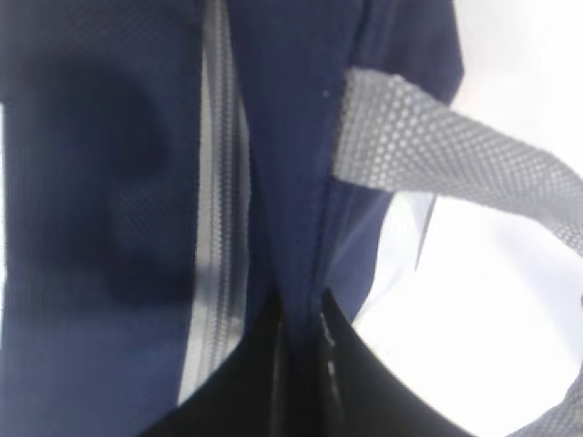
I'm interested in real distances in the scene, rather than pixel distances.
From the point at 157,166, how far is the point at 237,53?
0.136ft

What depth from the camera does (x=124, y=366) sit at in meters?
0.145

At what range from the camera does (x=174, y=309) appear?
0.146 metres

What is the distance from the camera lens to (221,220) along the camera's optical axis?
0.142 meters

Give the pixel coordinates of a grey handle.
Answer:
[437, 155]

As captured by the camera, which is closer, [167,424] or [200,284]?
[167,424]

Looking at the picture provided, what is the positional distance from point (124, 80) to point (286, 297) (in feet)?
0.252

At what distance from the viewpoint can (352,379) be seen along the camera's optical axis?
76 mm

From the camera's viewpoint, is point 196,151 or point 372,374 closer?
point 372,374

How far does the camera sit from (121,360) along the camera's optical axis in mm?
144

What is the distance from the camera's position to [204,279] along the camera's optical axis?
146mm

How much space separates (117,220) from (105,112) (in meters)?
0.032

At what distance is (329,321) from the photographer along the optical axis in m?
0.097

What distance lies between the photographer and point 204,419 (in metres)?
0.064

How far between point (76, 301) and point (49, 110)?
0.057 metres

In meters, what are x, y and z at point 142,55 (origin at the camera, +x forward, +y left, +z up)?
(0.127, 0.042, 0.042)

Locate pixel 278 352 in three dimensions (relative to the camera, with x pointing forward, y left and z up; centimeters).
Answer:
(8.7, 0.3, -2.9)
